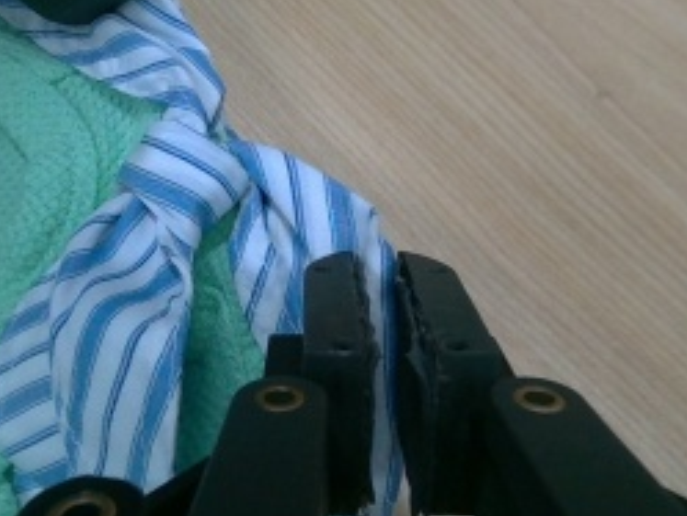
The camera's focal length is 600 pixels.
<question>depth of the collar at (293, 230)</question>
<answer>Approximately 0.095 meters.</answer>
<question>depth of the spot at (257, 186)</question>
<answer>Approximately 0.099 meters.</answer>
<question>depth of the spot at (511, 307)</question>
<answer>Approximately 0.145 meters.</answer>
